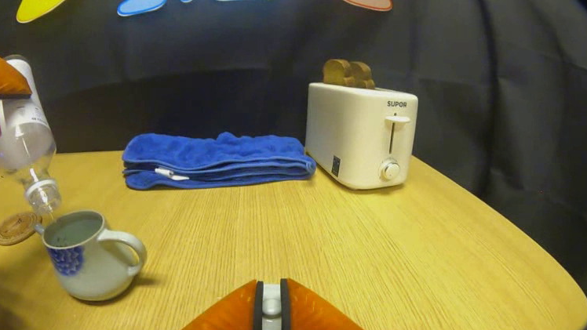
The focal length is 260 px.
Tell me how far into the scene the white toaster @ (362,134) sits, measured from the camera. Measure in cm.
The depth is 34.4 cm.

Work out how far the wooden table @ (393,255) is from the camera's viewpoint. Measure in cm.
23.5 cm or so.

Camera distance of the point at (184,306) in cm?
Looks like 15.8 cm.

